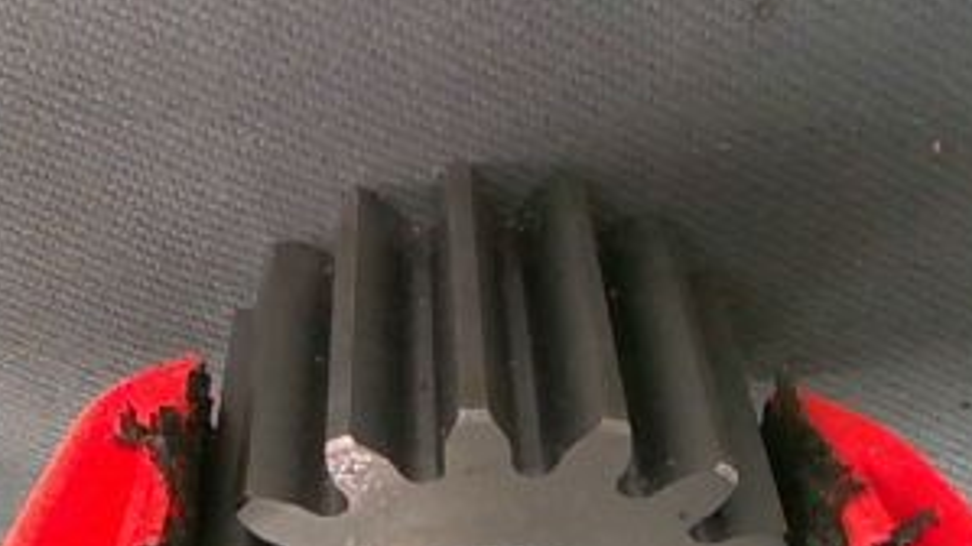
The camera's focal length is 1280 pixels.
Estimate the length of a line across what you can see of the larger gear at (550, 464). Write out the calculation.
Actual size ≈ 3.8 cm
Endpoints: (212, 464), (768, 464)
Apparent size = 768 − 212 = 556 px
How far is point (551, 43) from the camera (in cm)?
9.2
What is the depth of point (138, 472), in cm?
8.0
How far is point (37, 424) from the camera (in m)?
0.12
